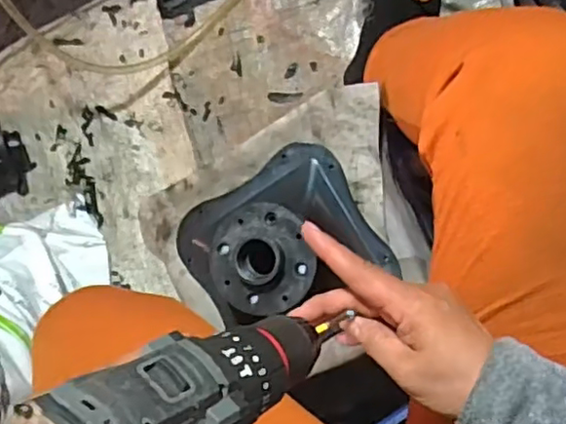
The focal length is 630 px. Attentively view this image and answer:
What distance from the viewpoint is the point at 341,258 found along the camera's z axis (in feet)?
1.22

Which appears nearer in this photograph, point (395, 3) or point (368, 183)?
point (368, 183)

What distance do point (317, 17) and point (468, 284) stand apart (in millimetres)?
555

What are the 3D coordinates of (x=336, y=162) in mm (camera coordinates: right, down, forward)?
(54, -46, 612)

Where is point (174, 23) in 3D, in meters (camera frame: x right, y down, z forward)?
(-0.145, -0.259, 0.950)

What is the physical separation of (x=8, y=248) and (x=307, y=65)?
0.46m

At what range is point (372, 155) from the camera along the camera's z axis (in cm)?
60.7

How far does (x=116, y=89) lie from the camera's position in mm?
978

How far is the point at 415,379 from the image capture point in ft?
1.14

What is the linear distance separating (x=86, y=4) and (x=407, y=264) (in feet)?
2.17

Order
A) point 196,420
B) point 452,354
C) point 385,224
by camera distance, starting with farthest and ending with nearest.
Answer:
point 385,224
point 452,354
point 196,420

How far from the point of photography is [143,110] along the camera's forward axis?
3.151 feet

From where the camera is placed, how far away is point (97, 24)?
990 millimetres

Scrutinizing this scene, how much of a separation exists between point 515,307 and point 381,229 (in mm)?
205

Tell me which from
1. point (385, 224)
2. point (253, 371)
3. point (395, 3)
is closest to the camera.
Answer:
point (253, 371)

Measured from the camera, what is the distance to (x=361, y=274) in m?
0.37

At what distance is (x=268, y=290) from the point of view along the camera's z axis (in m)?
0.55

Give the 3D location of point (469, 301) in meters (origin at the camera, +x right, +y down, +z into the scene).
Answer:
(0.132, 0.063, 0.427)

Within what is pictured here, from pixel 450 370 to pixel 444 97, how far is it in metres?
0.20

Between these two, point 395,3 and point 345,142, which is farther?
point 395,3

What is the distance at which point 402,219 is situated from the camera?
600mm

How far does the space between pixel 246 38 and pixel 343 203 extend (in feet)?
1.34

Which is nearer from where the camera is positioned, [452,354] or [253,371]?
[253,371]
